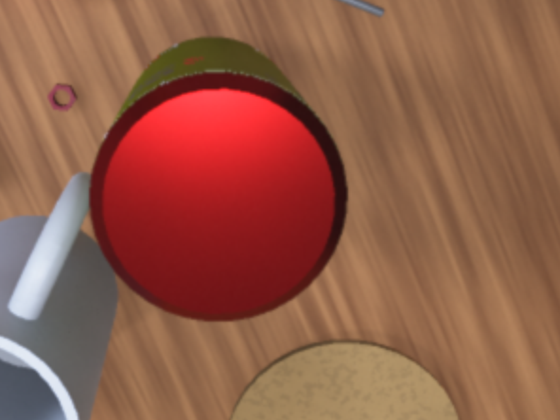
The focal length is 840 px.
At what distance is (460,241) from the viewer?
35.1cm

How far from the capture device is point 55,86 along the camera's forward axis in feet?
1.027

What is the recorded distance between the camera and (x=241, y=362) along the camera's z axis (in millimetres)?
357

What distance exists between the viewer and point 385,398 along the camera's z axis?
363mm

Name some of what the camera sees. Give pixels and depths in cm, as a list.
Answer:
- nut (53, 101): 31.5 cm
- can (216, 184): 20.9 cm
